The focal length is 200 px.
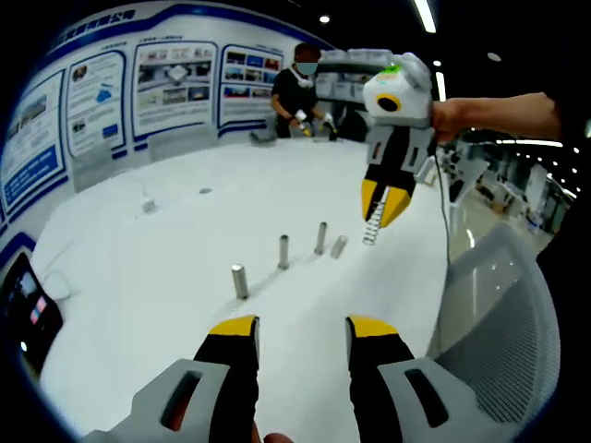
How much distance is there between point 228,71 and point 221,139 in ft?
2.88

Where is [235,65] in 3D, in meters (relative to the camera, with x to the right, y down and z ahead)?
(-0.754, -1.899, 1.633)

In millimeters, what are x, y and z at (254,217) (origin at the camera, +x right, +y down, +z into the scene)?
(-94, -19, 407)

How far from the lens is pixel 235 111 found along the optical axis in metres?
2.02

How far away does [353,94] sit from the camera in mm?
2073

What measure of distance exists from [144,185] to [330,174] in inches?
26.91

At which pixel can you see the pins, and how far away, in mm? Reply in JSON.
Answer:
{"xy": [283, 250], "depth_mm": 272}

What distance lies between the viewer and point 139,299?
0.649 ft

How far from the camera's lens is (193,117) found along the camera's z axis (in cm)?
167.2

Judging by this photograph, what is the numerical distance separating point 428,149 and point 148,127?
220.0 cm

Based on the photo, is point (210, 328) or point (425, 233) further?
point (425, 233)

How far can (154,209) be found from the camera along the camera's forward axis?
378 mm

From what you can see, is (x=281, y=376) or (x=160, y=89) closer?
(x=281, y=376)

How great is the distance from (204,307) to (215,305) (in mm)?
16

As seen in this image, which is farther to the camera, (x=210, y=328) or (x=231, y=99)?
(x=231, y=99)

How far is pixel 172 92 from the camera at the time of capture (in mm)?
1322

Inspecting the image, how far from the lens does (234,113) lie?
2017mm

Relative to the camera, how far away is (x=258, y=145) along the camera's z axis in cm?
107.4
